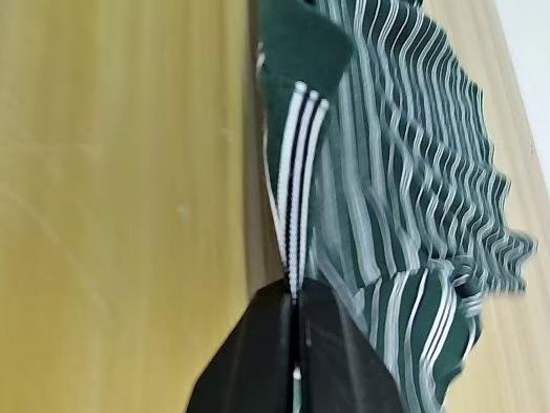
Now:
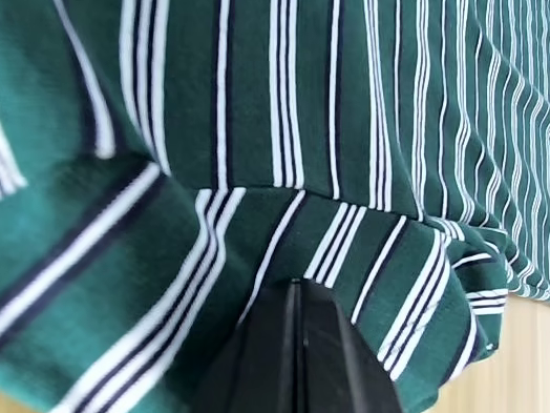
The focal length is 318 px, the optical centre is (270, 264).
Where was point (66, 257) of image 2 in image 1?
out of view
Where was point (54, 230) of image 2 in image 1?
out of view
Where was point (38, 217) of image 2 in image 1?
out of view
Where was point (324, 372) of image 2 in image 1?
on the gripper
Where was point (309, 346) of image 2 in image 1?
on the gripper
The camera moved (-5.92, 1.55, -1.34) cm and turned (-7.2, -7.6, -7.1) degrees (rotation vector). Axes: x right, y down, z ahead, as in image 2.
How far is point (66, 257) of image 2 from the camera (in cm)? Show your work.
In image 1: out of view, so can't triangulate
Depth by eye ≈ 7.2 cm
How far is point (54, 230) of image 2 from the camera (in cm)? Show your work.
In image 1: out of view, so can't triangulate
Depth by eye ≈ 7.0 cm
